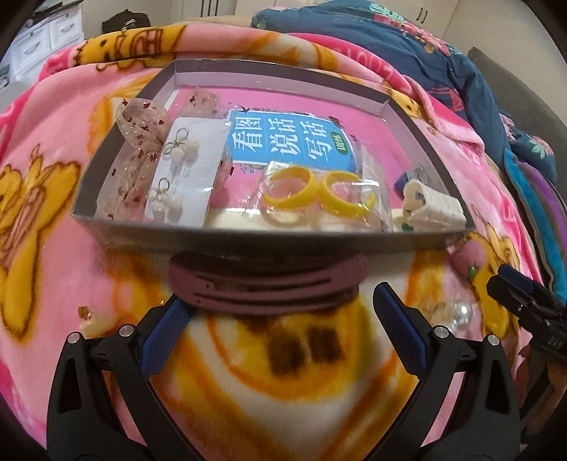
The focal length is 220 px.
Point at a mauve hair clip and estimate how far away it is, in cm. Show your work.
Position in the image: (266, 284)
Endpoints: (267, 259), (268, 316)
Apparent size = sqrt((268 - 267)^2 + (316 - 259)^2) = 57 px
Real size: about 3.1 cm
Distance from the camera = focal length * real size / apparent size = 220 * 3.1 / 57 = 12.0 cm
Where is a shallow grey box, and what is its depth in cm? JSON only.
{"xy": [248, 241], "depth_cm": 10.1}
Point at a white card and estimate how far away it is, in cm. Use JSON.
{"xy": [184, 156], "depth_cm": 10.7}
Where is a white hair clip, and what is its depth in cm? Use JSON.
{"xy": [436, 209], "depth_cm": 13.5}
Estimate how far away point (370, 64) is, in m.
0.333
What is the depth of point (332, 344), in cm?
10.5
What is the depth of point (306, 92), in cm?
24.6
